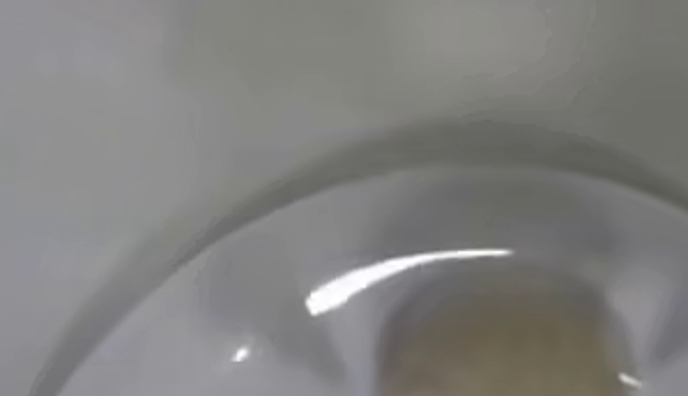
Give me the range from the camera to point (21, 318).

It's about 11 inches away.

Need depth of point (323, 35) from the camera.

Point (323, 35) sits about 11 inches away.

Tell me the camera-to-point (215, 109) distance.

I'd say 11 inches.

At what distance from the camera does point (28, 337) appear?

11 inches or so.

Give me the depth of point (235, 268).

Close to 10 inches.

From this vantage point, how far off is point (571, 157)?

10 inches or so.

